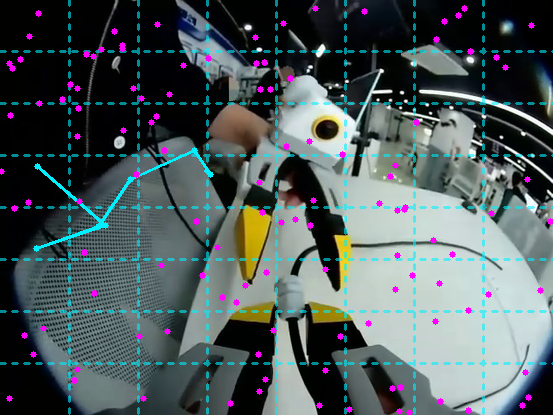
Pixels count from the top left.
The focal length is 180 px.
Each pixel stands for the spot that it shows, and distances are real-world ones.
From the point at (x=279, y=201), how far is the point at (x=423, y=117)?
5894 millimeters

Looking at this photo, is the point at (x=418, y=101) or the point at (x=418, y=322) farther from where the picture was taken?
the point at (x=418, y=101)

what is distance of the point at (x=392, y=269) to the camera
251 millimeters

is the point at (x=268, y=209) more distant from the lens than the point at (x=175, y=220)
no

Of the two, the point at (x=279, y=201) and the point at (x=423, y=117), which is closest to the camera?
the point at (x=279, y=201)

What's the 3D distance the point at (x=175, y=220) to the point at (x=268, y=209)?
164 millimeters

